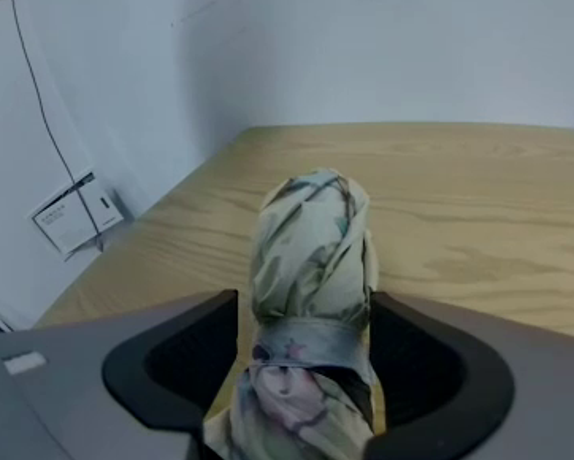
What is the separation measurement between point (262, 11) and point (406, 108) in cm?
28.1

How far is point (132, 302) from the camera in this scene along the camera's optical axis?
20.5 centimetres

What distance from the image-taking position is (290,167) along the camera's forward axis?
0.985ft

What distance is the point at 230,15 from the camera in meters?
0.298

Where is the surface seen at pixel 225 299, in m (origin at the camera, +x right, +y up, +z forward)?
(-0.024, -0.027, 0.094)

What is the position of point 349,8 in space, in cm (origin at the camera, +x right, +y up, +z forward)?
(8.4, 29.8, 23.0)

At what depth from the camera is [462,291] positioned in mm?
138

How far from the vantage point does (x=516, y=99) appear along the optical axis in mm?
214

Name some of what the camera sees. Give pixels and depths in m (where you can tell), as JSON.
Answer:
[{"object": "table", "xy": [508, 203], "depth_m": 0.165}, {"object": "umbrella", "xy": [308, 299]}]

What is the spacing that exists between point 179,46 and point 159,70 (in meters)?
0.104

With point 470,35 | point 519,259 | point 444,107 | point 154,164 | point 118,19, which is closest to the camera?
point 519,259

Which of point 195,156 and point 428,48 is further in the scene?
point 195,156

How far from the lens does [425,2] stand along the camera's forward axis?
0.184 m

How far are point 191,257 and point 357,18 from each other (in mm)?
367

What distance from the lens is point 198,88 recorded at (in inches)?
17.40

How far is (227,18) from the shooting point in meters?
0.304

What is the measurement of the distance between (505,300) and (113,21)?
0.850 m

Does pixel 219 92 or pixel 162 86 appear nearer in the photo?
pixel 219 92
